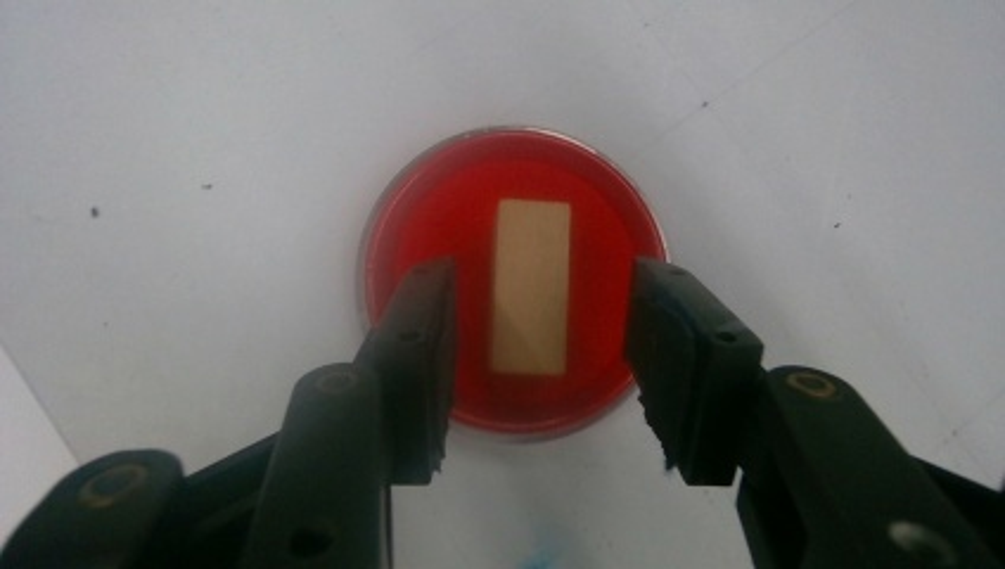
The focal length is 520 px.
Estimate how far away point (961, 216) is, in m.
0.16
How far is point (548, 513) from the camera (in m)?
0.14
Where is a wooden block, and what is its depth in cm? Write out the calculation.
Location: (532, 221)
Edge pixels: (527, 374), (533, 203)
Size in the image = √((533 − 527)² + (374 − 203)²) = 171 px
Physical size ≈ 3.6 cm
Depth = focal length × physical size ÷ size in the image = 520 × 3.6 ÷ 171 = 10.9 cm
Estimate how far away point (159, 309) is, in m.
0.13
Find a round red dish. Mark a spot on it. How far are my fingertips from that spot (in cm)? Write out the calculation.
Where the fingertips would meet: pixel (542, 314), depth ≈ 11.2 cm
Round red dish: pixel (494, 164), depth ≈ 13.3 cm
Ahead = object depth − fingertip depth = 13.3 − 11.2 = 2.1 cm
Right of the fingertips ≈ -1.1 cm
Down from the fingertips ≈ -3.7 cm
Straight-line distance = √(ahead² + right² + down²) = √(2.1² + (-1.1)² + (-3.7)²) = 4.4 cm
